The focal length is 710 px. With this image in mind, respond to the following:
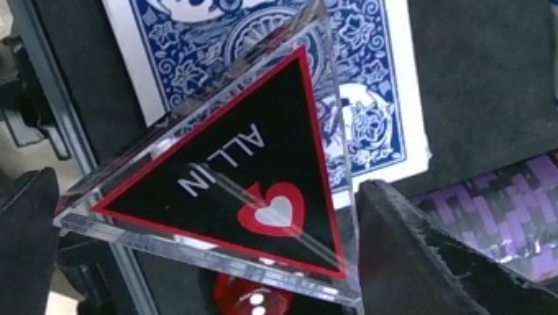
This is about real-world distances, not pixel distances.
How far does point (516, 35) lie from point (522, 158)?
0.04 meters

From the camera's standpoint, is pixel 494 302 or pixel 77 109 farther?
pixel 77 109

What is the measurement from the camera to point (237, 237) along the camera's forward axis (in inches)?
5.82

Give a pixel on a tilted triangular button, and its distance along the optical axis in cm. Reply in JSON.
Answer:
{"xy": [228, 176], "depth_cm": 14.0}

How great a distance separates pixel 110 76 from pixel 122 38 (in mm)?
13

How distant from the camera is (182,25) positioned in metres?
0.15

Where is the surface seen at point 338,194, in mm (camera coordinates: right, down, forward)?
(12, 7, 147)

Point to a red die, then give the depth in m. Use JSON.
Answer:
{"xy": [248, 299], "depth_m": 0.214}

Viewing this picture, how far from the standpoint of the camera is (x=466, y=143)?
19.5 centimetres

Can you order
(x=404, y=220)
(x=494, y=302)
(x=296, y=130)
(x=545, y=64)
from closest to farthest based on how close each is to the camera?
(x=494, y=302) < (x=404, y=220) < (x=296, y=130) < (x=545, y=64)

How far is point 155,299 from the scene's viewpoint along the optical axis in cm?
20.0

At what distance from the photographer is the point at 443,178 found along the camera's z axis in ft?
0.65

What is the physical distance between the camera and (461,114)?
0.19 meters

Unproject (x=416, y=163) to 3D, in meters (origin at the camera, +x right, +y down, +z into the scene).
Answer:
(0.035, 0.001, 0.185)

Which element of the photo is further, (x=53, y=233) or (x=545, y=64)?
(x=545, y=64)

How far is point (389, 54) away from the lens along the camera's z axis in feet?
0.55

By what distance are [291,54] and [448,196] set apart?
8.8 cm

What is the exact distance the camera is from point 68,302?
26.2 centimetres

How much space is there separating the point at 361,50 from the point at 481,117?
0.150ft
